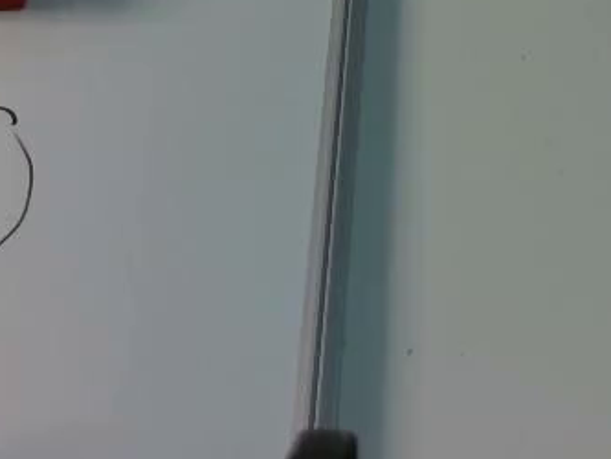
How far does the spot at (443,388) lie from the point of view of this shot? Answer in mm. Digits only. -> 428
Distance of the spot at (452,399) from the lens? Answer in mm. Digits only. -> 425
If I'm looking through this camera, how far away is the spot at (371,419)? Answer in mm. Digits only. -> 424
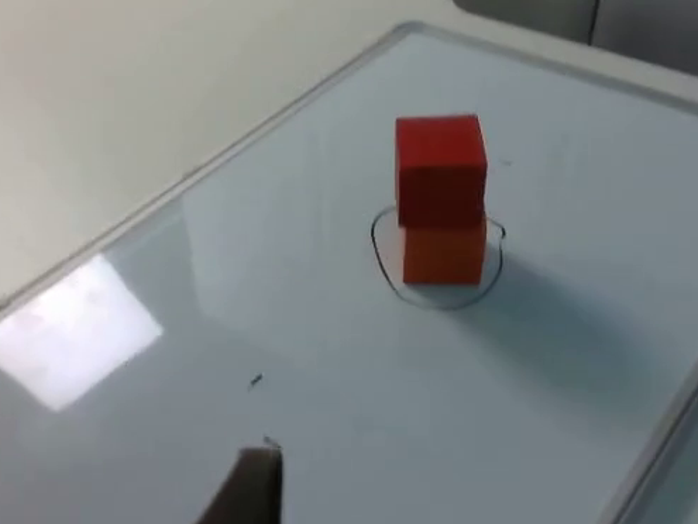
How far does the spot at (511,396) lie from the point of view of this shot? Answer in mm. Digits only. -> 484
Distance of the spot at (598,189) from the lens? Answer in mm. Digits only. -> 620
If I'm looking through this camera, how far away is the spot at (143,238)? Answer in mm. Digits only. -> 598
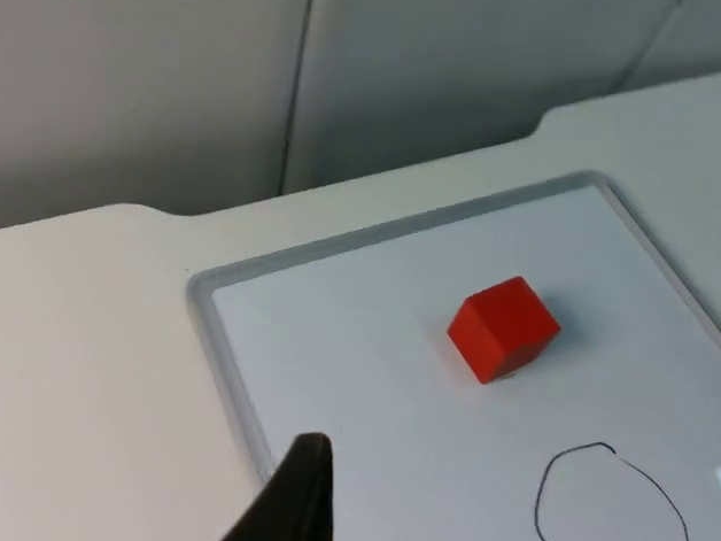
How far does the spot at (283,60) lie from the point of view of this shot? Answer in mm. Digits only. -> 553
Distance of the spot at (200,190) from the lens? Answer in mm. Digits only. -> 633
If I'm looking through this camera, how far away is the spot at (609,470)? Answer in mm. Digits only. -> 482
